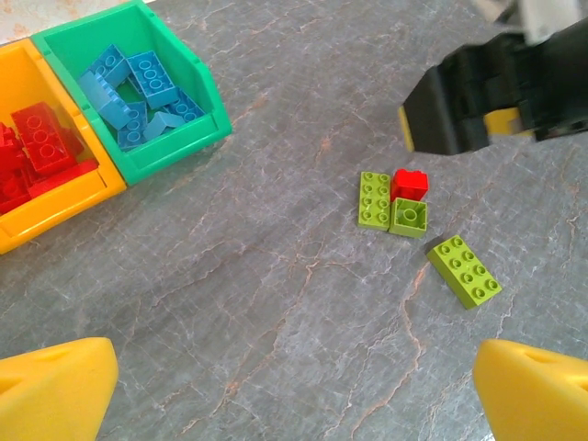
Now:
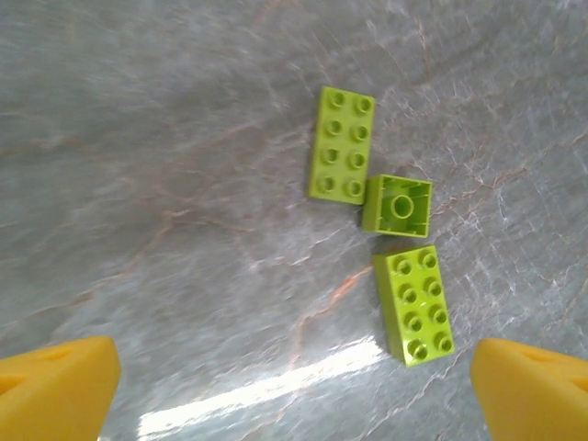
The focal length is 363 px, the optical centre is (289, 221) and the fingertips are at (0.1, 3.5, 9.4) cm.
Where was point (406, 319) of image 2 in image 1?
[462, 277]
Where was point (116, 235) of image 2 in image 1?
[287, 285]
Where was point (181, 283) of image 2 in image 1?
[328, 300]
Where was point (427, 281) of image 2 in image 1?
[463, 253]
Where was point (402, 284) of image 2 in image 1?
[450, 259]
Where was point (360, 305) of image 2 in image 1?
[433, 285]
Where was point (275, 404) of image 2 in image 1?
[410, 358]
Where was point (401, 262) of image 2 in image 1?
[442, 247]
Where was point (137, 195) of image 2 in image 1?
[289, 262]
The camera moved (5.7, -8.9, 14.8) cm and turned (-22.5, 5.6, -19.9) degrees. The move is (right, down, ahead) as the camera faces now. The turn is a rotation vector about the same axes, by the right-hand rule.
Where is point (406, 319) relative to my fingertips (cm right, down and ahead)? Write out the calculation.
Match in image 1: (462, 277)
Lens distortion: small
Without the rotation = (462, 277) rotated by (22.5, -5.6, 19.9) degrees = (415, 184)
Disparity in y = 184 - 319 = -135 px
Pixels from centre = 184 - 221 = -37 px
Depth = (focal length * move down - pixels from centre * move ahead) / disparity = (363 * (-8.9) - (-37) * 14.8) / (-135) = (-3230.7 - (-547.6)) / (-135) = -2683.1 / (-135) = 19.9 cm
Right of the camera = (x - centre x) * depth / focal length = (406 - 289) * 19.9 / 363 = 6.4 cm
Down from the camera = (y - centre y) * depth / focal length = (319 - 221) * 19.9 / 363 = 5.4 cm
From the fingertips = (right, down, depth) - fingertips = (6.4, 5.4, 19.9) - (0.1, 3.5, 9.4) = (6.3, 1.9, 10.5) cm
Between the fingers? no
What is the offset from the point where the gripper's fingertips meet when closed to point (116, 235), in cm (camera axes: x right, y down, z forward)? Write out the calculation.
Match in image 1: (287, 285)
Lens distortion: small
Without the rotation = (287, 285) rotated by (22.5, -5.6, 19.9) degrees = (254, 132)
Disparity in x = 254 - 116 = 138 px
Pixels from centre = 254 - 289 = -35 px
Depth = (focal length * move right - pixels from centre * move ahead) / disparity = (363 * 5.7 - (-35) * 14.8) / 138 = (2069.1 - (-518)) / 138 = 2587.1 / 138 = 18.7 cm
Right of the camera = (x - centre x) * depth / focal length = (116 - 289) * 18.7 / 363 = -8.9 cm
Down from the camera = (y - centre y) * depth / focal length = (235 - 221) * 18.7 / 363 = 0.7 cm
From the fingertips = (right, down, depth) - fingertips = (-8.9, 0.7, 18.7) - (0.1, 3.5, 9.4) = (-9.0, -2.8, 9.3) cm
Between the fingers? no
